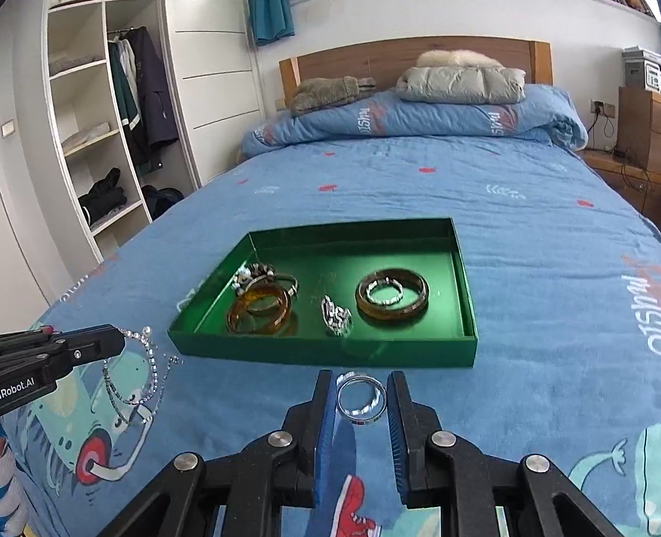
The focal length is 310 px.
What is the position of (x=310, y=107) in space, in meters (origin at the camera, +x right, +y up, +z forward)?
(-0.107, 0.746, 1.297)

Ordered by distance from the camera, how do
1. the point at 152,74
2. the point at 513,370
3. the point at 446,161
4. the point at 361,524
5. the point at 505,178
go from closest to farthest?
the point at 361,524
the point at 513,370
the point at 505,178
the point at 446,161
the point at 152,74

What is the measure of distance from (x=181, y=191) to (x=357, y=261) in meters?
1.563

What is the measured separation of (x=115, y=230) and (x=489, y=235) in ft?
5.991

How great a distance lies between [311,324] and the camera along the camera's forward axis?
1.005 feet

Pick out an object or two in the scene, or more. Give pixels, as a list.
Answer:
- ring (362,399)
- necklace (137,373)

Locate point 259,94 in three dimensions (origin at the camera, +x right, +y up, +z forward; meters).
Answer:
(-0.502, 1.190, 1.849)

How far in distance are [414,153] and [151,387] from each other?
909 mm

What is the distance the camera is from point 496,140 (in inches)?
39.39

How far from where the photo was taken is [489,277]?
0.321 meters

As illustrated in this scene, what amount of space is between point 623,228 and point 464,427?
504 mm

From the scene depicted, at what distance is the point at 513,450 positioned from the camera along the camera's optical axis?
15.7 centimetres

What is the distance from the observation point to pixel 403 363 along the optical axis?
23.7cm

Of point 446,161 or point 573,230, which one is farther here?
point 446,161

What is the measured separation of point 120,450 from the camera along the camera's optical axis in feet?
0.717

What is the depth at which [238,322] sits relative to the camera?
327mm

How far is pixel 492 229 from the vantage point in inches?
16.54

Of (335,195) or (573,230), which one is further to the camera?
(335,195)
